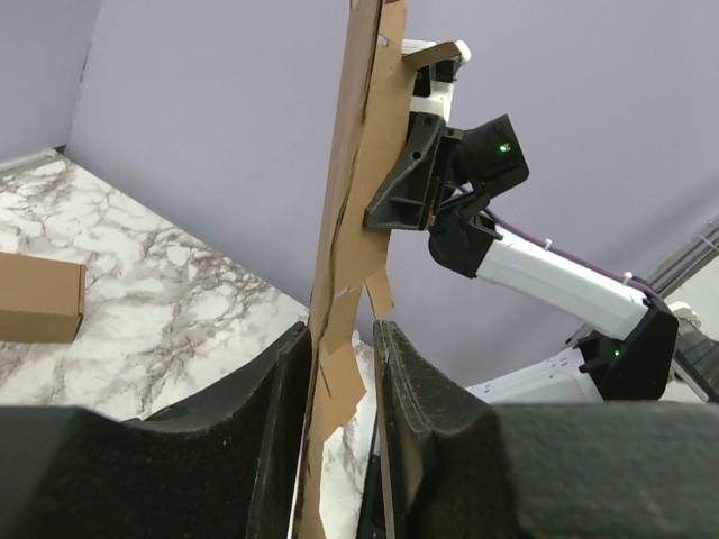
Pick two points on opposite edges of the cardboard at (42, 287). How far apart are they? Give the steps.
Physical size ≈ 10.4 cm
Endpoints: (42, 258), (42, 341)
Size in the image = 341 - 258 = 83 px
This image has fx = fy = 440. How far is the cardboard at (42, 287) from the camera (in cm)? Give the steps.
Depth = focal length * physical size / size in the image = 440 * 10.4 / 83 = 55.1 cm
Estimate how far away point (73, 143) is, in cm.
83.2
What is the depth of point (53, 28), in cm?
65.2
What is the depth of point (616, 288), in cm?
46.8
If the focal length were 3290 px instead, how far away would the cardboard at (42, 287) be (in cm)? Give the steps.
Depth = focal length * physical size / size in the image = 3290 * 10.4 / 83 = 412.2 cm
